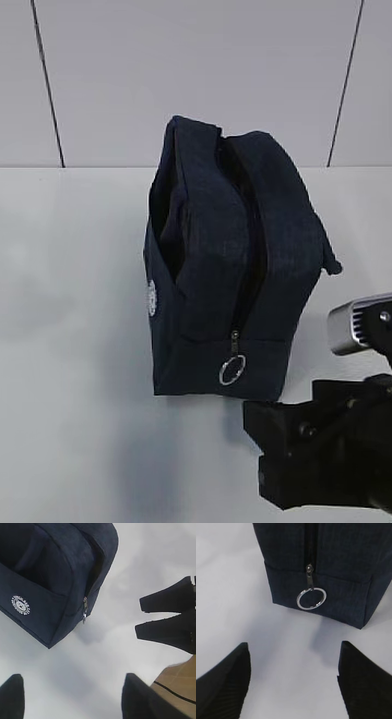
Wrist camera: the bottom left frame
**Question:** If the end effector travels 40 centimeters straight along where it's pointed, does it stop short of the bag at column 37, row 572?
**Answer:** no

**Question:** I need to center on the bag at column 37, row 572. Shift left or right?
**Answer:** left

